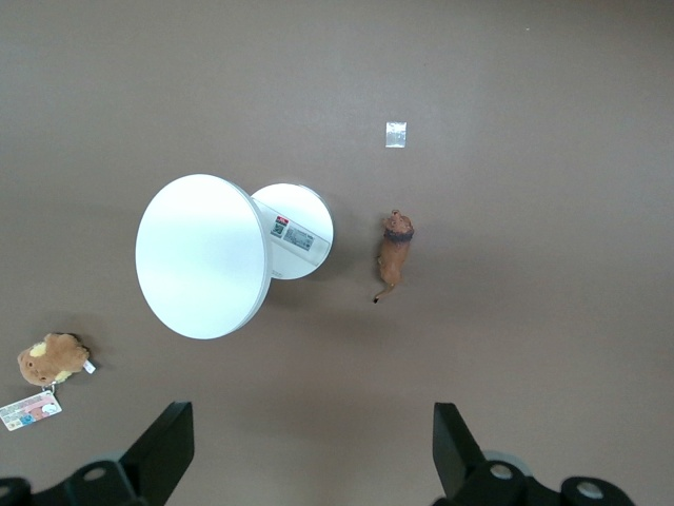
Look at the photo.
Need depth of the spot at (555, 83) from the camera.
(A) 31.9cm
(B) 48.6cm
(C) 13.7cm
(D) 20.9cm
B
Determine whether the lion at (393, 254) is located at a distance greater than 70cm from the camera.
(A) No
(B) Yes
A
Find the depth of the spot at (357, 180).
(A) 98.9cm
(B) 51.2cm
B
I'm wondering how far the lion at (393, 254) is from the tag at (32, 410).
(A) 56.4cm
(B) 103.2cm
A
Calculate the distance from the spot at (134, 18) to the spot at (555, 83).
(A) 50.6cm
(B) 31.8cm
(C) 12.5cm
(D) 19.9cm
A
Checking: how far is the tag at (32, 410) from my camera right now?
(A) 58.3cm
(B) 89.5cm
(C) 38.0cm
A
